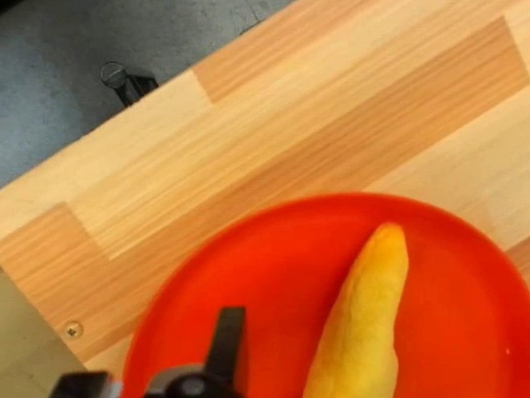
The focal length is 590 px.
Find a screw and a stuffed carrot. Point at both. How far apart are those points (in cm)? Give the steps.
Screw: pixel (73, 331), depth ≈ 24.5 cm
Stuffed carrot: pixel (361, 339), depth ≈ 23.4 cm
Gap in the image plane ≈ 12.0 cm
Depth gap = 24.5 − 23.4 = 1.1 cm
Total distance = √(gap in the image plane² + depth gap²) = √(12.0² + 1.1²) = 12.1 cm
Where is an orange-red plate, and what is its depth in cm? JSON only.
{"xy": [469, 355], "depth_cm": 27.2}
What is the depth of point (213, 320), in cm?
25.2
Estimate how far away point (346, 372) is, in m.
0.233
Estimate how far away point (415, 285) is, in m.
0.260
